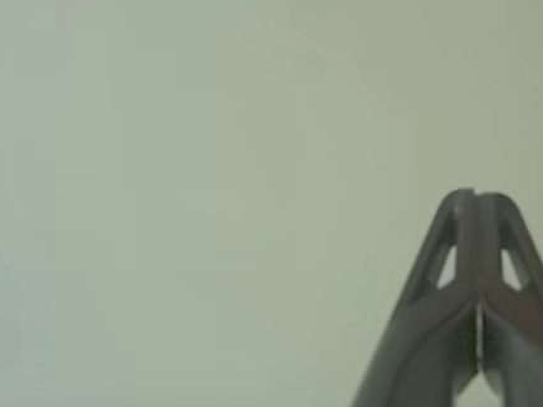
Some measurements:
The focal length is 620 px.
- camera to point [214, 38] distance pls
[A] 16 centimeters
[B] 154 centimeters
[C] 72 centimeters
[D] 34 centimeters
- C
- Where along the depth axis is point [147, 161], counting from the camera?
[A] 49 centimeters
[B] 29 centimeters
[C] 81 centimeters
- C
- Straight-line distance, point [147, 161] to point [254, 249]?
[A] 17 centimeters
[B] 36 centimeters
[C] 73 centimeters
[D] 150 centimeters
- A
